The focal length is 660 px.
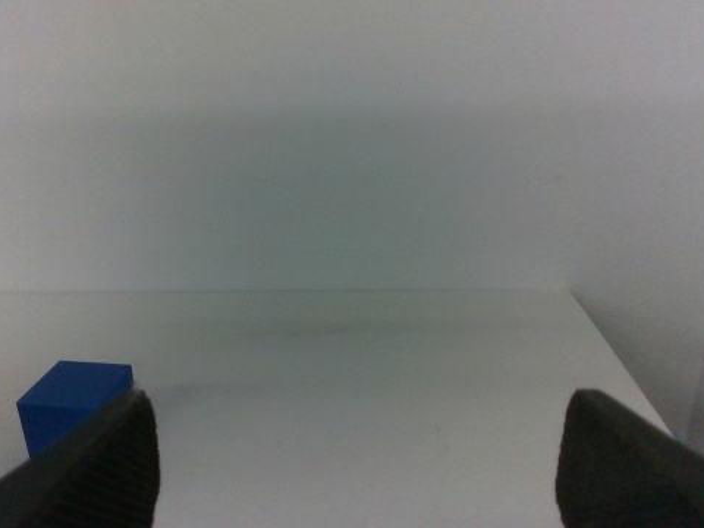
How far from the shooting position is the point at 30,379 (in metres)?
0.509

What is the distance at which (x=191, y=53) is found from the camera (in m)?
0.577

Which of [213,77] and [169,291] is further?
[169,291]

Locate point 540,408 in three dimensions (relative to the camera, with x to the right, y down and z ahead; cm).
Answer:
(13.2, 10.2, 47.7)

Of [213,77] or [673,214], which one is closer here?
[213,77]

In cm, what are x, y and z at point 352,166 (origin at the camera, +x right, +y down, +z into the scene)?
(0.1, -9.1, 61.7)

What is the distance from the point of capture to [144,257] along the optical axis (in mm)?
651

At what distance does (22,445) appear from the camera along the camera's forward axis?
0.431m

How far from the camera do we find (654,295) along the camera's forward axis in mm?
670

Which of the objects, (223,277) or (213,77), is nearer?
(213,77)

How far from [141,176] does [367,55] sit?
23.7cm

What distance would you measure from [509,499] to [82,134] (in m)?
0.476

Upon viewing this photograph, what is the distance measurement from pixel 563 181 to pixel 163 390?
401 mm

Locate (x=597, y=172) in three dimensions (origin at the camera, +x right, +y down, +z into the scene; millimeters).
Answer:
(224, -84, 624)

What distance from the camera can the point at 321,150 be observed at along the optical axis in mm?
611

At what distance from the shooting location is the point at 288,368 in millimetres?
526

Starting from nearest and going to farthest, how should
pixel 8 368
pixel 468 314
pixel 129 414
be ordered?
pixel 129 414 → pixel 8 368 → pixel 468 314

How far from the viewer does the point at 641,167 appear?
2.041 feet

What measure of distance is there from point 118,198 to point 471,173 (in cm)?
33.6

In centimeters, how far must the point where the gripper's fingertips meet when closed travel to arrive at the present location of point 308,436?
33.6

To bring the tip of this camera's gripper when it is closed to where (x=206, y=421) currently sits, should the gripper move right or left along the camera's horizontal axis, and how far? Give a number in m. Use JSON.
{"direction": "left", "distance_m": 0.102}

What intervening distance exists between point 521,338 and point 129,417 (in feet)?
1.667

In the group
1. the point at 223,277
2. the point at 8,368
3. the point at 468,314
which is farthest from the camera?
the point at 223,277

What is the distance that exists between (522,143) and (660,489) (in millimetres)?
553

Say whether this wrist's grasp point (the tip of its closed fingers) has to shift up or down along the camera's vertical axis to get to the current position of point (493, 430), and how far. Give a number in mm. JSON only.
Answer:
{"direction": "down", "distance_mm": 79}

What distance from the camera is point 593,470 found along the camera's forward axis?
0.354 feet

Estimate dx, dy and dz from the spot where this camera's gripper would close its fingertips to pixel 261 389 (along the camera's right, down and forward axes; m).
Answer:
(-0.069, 0.062, 0.378)
